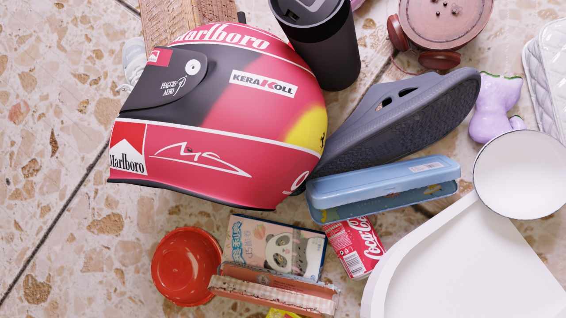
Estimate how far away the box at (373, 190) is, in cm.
55.7
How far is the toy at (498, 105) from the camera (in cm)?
55.9
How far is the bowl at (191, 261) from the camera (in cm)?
64.6
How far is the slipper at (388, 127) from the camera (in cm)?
57.3
